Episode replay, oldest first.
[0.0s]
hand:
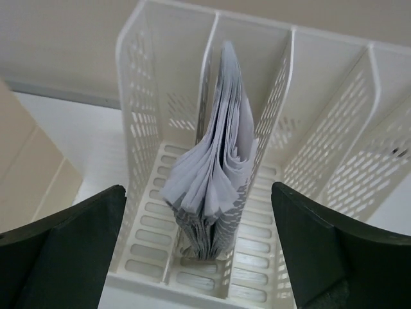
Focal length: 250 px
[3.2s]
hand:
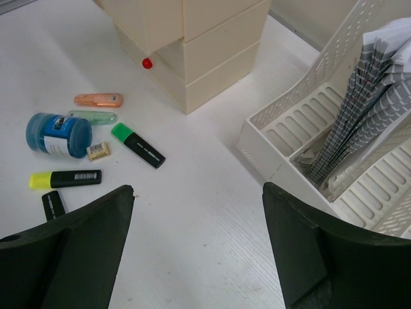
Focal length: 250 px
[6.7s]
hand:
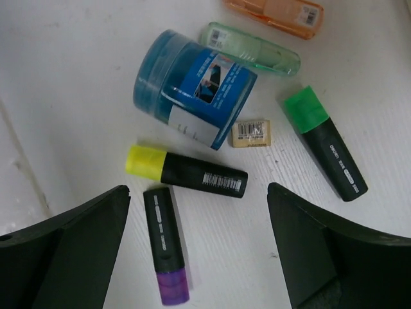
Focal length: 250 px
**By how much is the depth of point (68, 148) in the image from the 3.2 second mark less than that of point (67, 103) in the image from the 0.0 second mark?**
0.149 metres.

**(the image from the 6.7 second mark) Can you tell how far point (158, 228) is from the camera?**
Around 0.221 metres.

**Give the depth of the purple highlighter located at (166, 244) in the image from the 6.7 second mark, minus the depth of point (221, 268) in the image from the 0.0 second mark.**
-0.164 metres.

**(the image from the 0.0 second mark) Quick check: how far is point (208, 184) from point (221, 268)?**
Around 0.245 metres.

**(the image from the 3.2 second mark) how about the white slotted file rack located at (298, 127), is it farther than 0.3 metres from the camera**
Yes.

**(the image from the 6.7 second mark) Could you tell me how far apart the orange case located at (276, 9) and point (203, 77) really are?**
Around 0.100 metres.

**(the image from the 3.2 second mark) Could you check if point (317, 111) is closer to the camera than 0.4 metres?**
No.

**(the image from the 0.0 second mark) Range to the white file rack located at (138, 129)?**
Around 0.325 metres.

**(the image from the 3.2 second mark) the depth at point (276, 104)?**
Around 0.402 metres.

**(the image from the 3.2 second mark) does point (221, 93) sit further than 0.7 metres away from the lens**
No.

